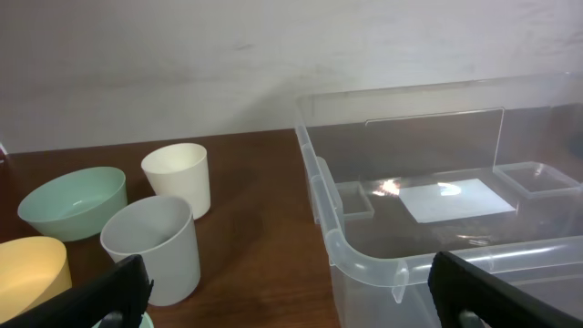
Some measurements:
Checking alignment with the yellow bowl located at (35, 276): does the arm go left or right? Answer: left
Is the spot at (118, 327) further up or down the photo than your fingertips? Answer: down
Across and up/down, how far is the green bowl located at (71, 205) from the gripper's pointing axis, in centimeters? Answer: left 31.4 cm, down 16.2 cm
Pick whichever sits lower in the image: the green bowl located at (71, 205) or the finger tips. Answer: the finger tips
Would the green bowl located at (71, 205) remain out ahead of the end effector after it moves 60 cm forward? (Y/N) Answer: N
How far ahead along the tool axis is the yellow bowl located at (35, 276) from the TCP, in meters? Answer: 0.152 m
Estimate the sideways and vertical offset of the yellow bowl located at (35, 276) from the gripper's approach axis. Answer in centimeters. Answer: left 27.0 cm, down 16.8 cm
